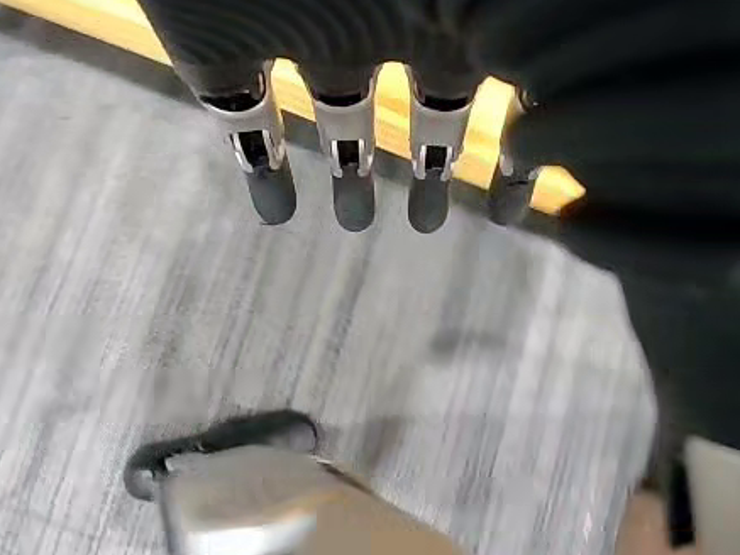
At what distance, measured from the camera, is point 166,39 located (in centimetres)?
9.6

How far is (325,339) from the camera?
0.530m

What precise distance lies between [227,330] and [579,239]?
1.606ft

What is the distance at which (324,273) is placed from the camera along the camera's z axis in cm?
53.9

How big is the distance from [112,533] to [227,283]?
26.0cm

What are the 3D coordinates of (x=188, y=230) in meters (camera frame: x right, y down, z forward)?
(-0.182, -0.046, 0.525)

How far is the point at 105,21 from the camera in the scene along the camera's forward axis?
37.2cm

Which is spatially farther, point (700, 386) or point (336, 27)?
point (336, 27)

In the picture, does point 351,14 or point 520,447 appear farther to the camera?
point 520,447

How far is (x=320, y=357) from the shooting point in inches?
20.74

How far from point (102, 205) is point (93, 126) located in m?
0.080

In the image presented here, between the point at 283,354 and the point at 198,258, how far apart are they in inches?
5.09

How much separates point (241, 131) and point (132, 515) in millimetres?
476

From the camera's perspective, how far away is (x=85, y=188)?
1.693 ft

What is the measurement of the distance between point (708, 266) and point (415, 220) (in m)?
0.145

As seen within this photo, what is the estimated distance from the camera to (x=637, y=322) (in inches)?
2.37

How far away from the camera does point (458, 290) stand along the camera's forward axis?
0.557 m

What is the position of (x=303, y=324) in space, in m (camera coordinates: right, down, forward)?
(-0.068, 0.049, 0.529)

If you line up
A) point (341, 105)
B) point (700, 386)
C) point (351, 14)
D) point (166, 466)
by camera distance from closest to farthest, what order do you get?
point (700, 386), point (351, 14), point (341, 105), point (166, 466)

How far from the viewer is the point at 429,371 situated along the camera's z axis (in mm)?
540

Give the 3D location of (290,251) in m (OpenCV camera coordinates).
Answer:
(-0.082, -0.027, 0.537)

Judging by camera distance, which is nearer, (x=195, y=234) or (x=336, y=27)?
(x=336, y=27)

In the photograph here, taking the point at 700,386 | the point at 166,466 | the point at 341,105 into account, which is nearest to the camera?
the point at 700,386
